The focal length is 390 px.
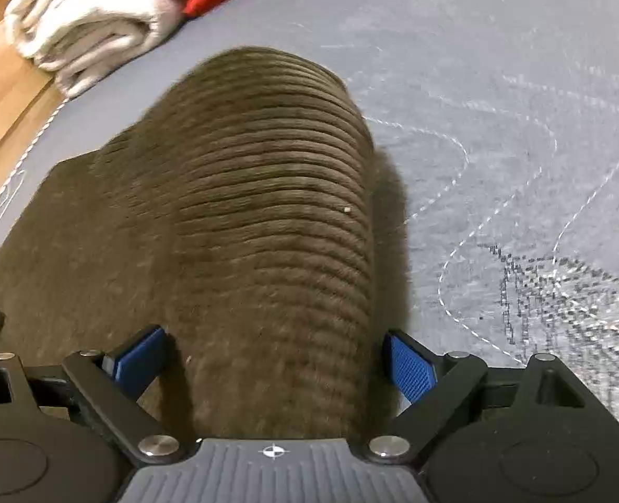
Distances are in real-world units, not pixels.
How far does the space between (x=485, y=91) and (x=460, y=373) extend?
0.779ft

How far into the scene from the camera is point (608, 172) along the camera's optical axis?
0.165 meters

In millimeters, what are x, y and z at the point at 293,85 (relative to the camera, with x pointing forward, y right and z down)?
(153, -6, -70)

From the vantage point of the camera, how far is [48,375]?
0.074 m

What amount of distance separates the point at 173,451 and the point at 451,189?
0.195 metres

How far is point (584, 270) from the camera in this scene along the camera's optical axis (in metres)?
0.146

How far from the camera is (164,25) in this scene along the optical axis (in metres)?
0.841

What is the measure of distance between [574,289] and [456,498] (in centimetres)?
13.8

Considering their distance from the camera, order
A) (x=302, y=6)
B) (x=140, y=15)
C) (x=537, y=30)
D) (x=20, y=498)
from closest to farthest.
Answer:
(x=20, y=498)
(x=537, y=30)
(x=302, y=6)
(x=140, y=15)

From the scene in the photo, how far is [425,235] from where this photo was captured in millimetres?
199

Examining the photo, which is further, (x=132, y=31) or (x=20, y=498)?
(x=132, y=31)

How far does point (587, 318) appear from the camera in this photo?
13.5cm

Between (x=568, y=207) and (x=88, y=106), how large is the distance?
1.127 meters

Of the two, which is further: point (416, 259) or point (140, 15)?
point (140, 15)

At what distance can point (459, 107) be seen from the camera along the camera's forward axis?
242 millimetres

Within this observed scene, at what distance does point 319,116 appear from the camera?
153mm

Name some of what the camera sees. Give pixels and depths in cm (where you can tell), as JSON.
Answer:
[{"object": "pants", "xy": [269, 203]}, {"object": "mattress", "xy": [540, 73], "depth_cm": 23.6}]

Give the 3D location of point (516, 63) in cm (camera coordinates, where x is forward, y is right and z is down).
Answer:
(25.5, 17.0, -14.8)
